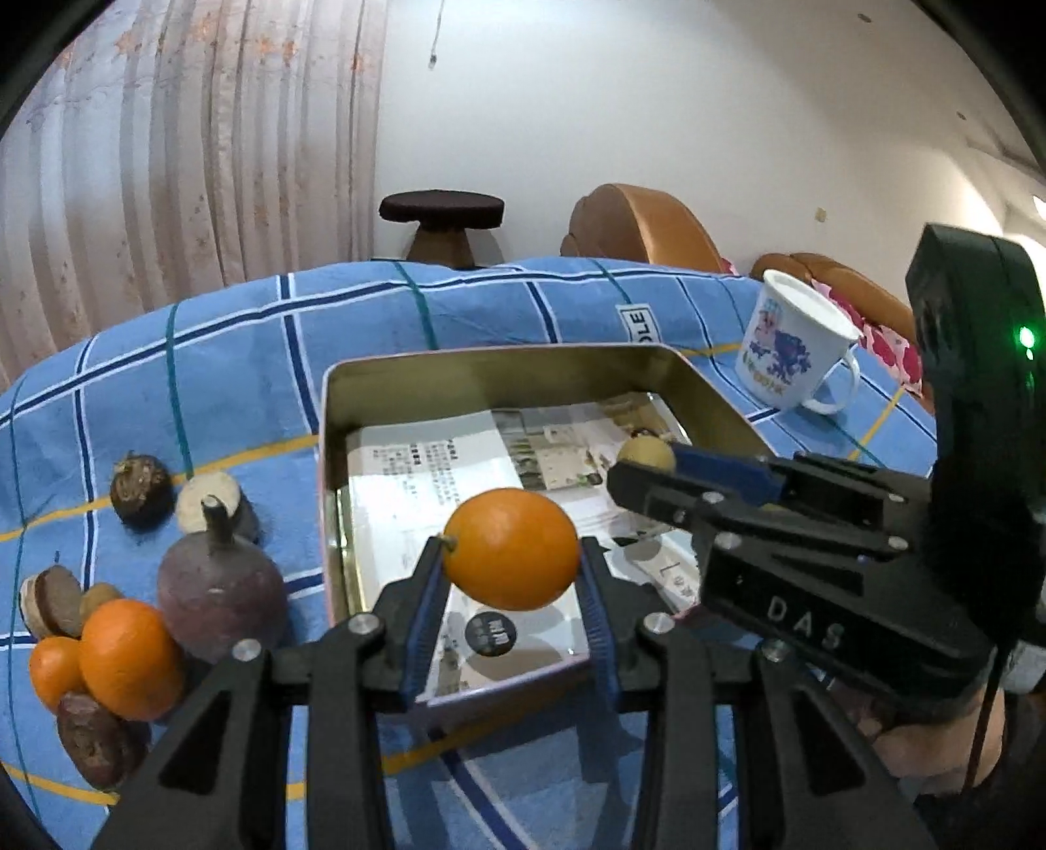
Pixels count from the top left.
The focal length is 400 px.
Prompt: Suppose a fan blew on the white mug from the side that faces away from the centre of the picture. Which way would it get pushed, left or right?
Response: left

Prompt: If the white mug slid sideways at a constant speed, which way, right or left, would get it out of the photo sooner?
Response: right

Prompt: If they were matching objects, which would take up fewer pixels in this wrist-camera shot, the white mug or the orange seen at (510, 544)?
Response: the white mug

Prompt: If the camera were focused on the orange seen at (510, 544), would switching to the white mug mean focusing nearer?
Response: no

